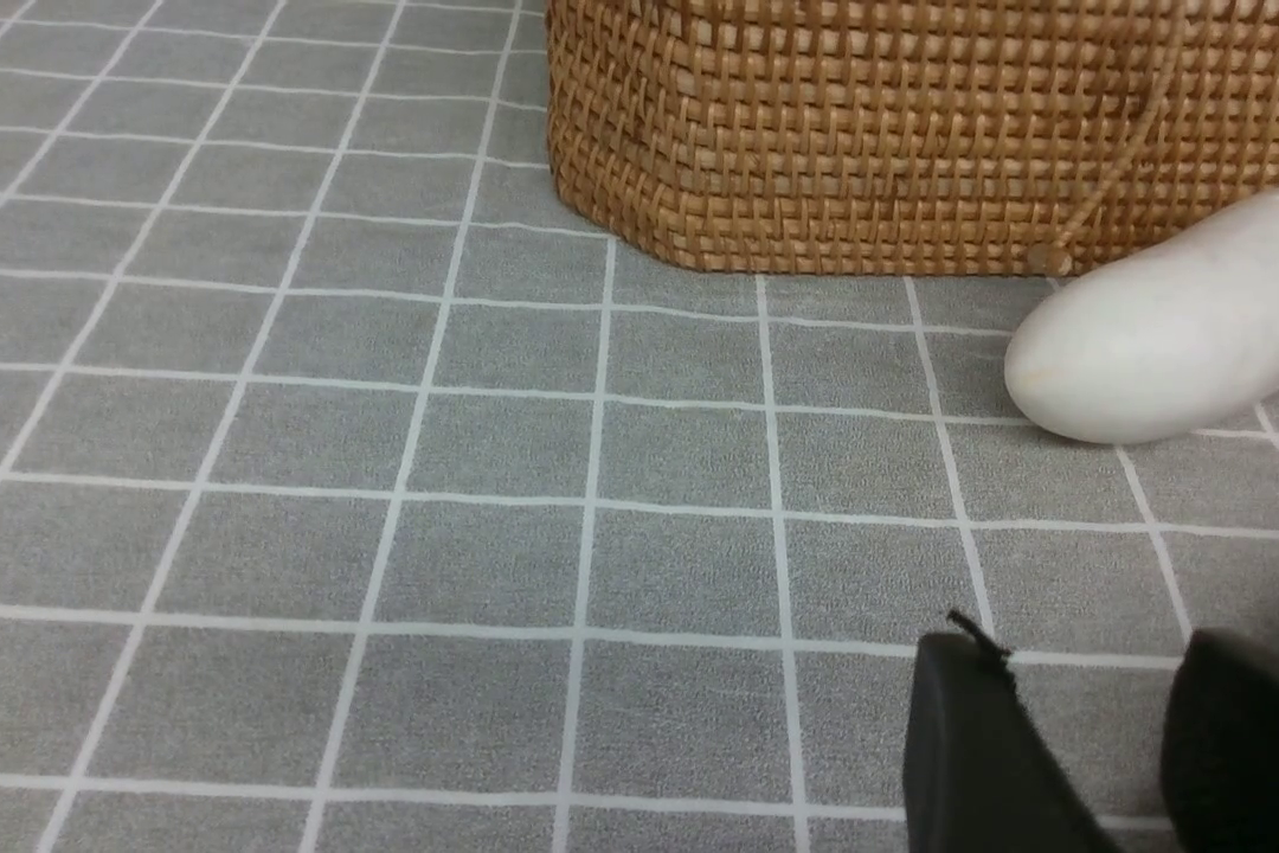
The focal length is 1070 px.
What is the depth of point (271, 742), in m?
0.217
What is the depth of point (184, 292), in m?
0.312
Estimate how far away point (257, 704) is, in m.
0.223
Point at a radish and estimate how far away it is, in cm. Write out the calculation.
Location: (1194, 313)
Edge pixels: (1159, 242), (1238, 410)
Apparent span = sqrt((1238 - 1159)^2 + (410 - 242)^2) = 186 px
Real span: about 5.0 cm
Distance from the camera = focal length * real span / apparent span = 1070 * 5.0 / 186 = 28.8 cm
